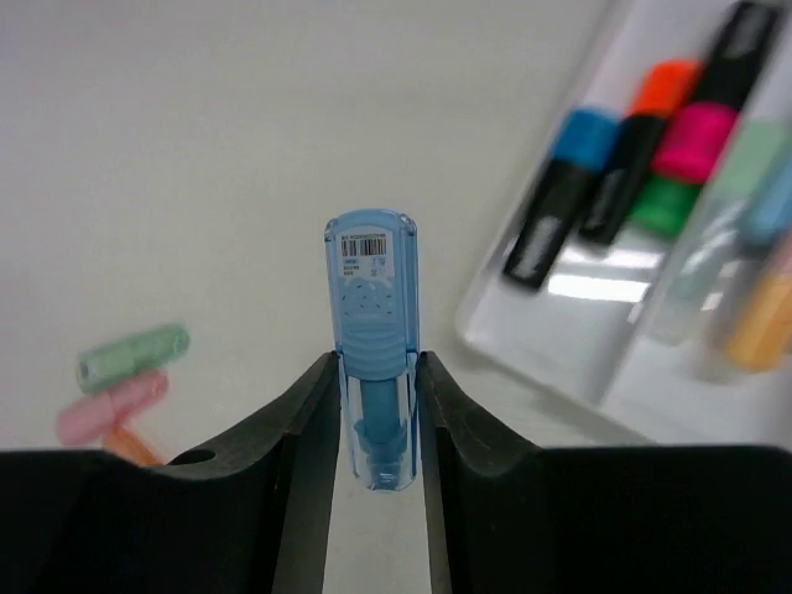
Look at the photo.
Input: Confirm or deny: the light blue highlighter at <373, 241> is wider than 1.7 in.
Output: No
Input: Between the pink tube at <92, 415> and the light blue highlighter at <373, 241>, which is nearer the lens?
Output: light blue highlighter
